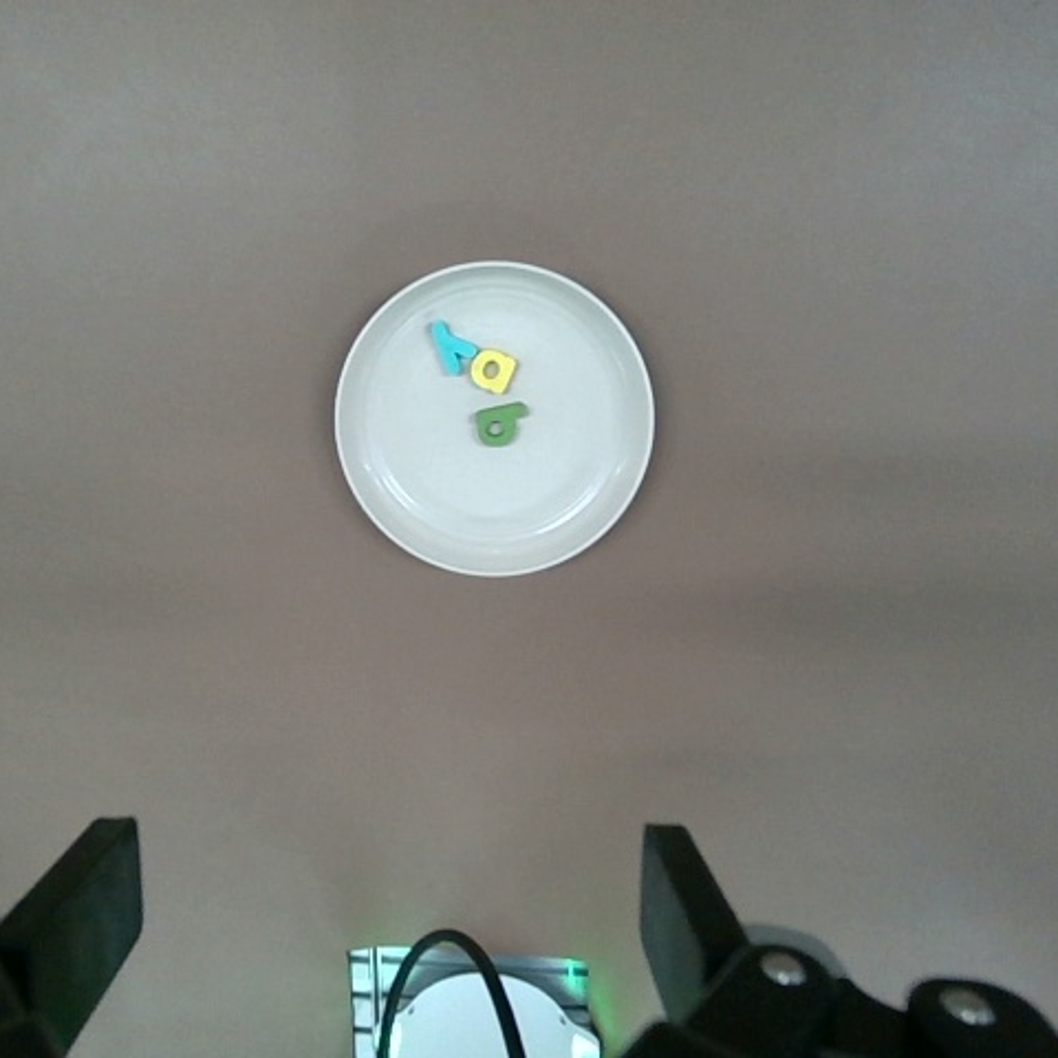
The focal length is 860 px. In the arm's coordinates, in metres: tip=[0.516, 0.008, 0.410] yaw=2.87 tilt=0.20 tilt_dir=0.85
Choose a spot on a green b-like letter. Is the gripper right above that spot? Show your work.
Green b-like letter: at (497, 424)
Spot straight below the gripper: (485, 441)
Gap right in the image ≈ 0.007 m
Gap up in the image ≈ 0.010 m
Image right, in the arm's axes = (cos(yaw), sin(yaw)) = (cos(2.87), sin(2.87)) = (-0.963, 0.268)
Image up, in the arm's axes = (-sin(yaw), cos(yaw)) = (-0.268, -0.963)
Move = gap right * image right + gap up * image up = 0.007 * (-0.963, 0.268) + 0.010 * (-0.268, -0.963) = (-0.009, -0.008) m
Target = tip + move = (0.516, 0.008) + (-0.009, -0.008) = (0.507, 0.000) m
Length of the move = sqrt((-0.009)^2 + (-0.008)^2) = 0.012 m
Lined up (within 0.02 m)? 0.012 < 0.02, so yes
